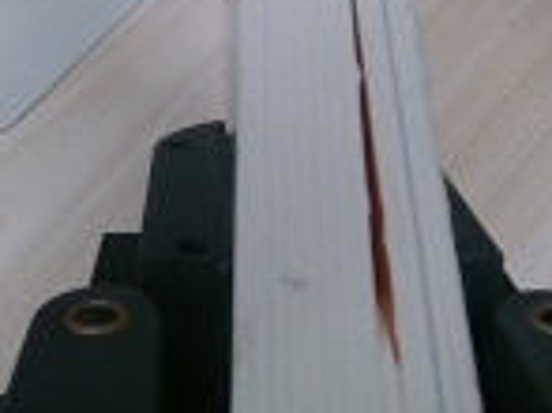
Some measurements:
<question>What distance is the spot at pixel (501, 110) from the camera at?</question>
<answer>265 mm.</answer>
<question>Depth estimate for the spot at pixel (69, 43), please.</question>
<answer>263 mm.</answer>
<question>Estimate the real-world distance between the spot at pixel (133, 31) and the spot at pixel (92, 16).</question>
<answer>15 mm.</answer>
